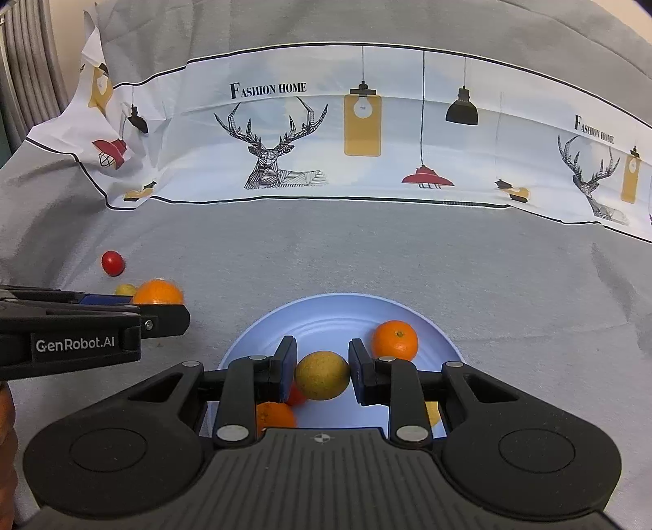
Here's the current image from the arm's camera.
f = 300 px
The point at (273, 263) closer than 100mm to the lens?
no
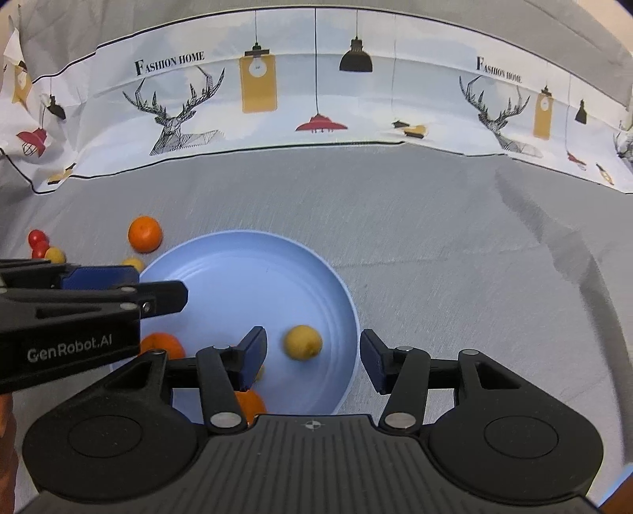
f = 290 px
The point at (219, 316) closer than 300mm to the lens?
yes
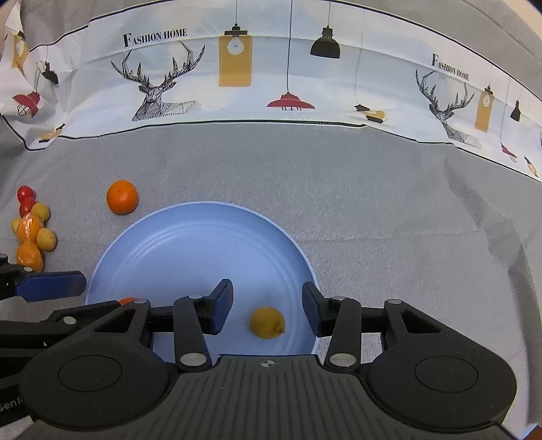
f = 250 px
The point at (148, 51) closer than 100mm to the lens?
no
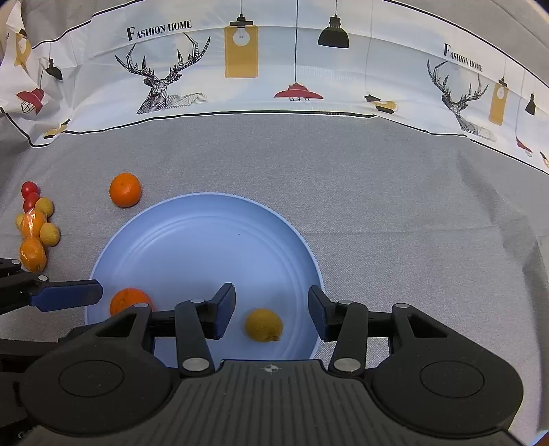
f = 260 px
The point at (374, 73) closer than 700mm to the lens?
yes
